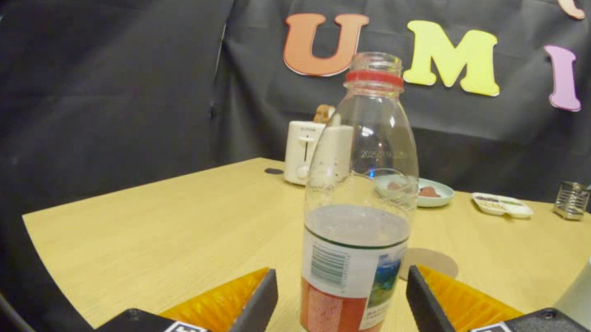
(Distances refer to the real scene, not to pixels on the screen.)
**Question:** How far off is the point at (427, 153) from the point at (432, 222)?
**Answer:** About 417 mm

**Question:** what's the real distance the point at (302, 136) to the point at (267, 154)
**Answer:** About 391 mm

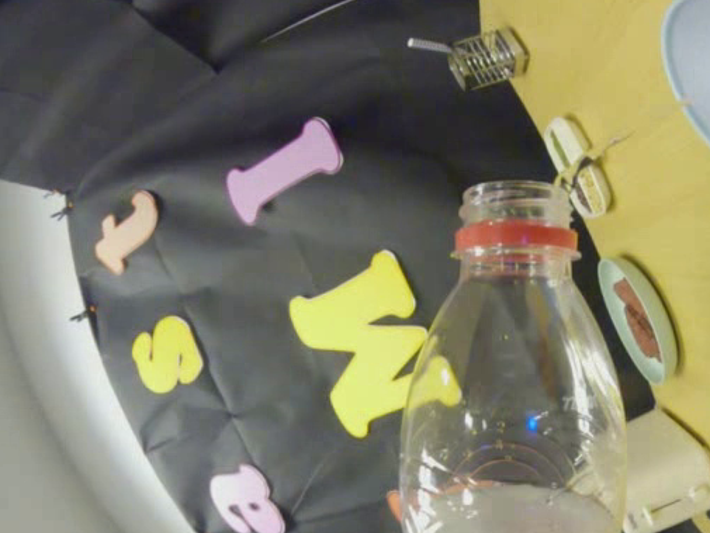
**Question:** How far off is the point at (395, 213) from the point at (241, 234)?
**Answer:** About 395 mm

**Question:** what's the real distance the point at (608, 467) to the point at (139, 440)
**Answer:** About 1569 mm

